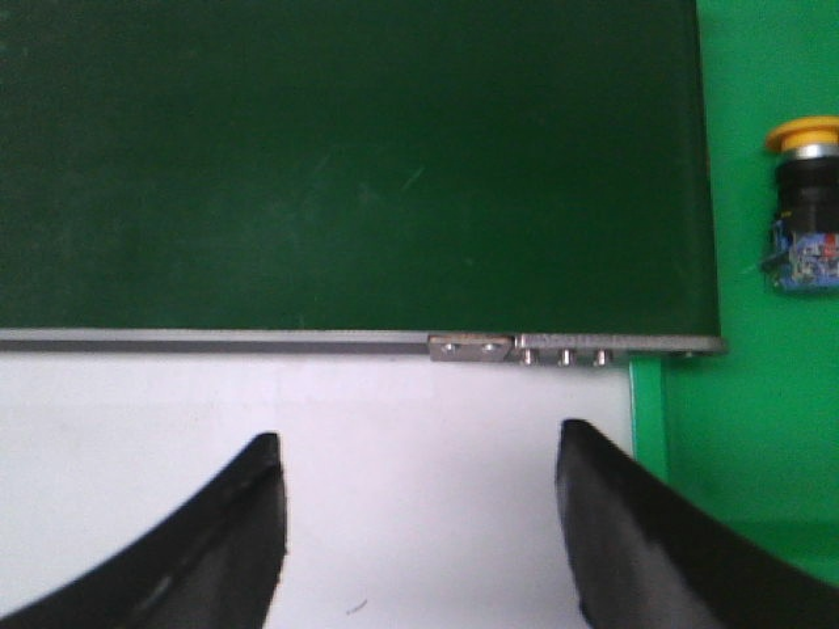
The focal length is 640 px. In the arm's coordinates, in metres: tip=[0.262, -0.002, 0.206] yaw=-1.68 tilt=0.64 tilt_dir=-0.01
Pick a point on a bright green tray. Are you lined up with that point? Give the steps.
Bright green tray: at (755, 446)
Going straight down, the gripper lands at: (455, 479)
Offset right in the image ~ 0.127 m
Offset up in the image ~ 0.010 m
Image right, in the arm's axes = (cos(yaw), sin(yaw)) = (cos(-1.68), sin(-1.68)) = (-0.109, -0.994)
Image up, in the arm's axes = (-sin(yaw), cos(yaw)) = (0.994, -0.109)
Move = offset right * image right + offset up * image up = 0.127 * (-0.109, -0.994) + 0.010 * (0.994, -0.109) = (-0.004, -0.127) m
Goal = tip + move = (0.262, -0.002) + (-0.004, -0.127) = (0.258, -0.129) m
Length of the move = sqrt((-0.004)**2 + (-0.127)**2) = 0.127 m
Lined up (within 0.02 m)? 0.127 >= 0.02, so no
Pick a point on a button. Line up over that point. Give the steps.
Button: at (800, 209)
Going straight down, the gripper lands at: (455, 479)
Offset right in the image ~ 0.156 m
Offset up in the image ~ 0.110 m
Image right, in the arm's axes = (cos(yaw), sin(yaw)) = (cos(-1.68), sin(-1.68)) = (-0.109, -0.994)
Image up, in the arm's axes = (-sin(yaw), cos(yaw)) = (0.994, -0.109)
Move = offset right * image right + offset up * image up = 0.156 * (-0.109, -0.994) + 0.110 * (0.994, -0.109) = (0.092, -0.167) m
Goal = tip + move = (0.262, -0.002) + (0.092, -0.167) = (0.354, -0.169) m
Length of the move = sqrt(0.092**2 + (-0.167)**2) = 0.191 m
Lined up before the move (within 0.02 m)? 0.191 >= 0.02, so no
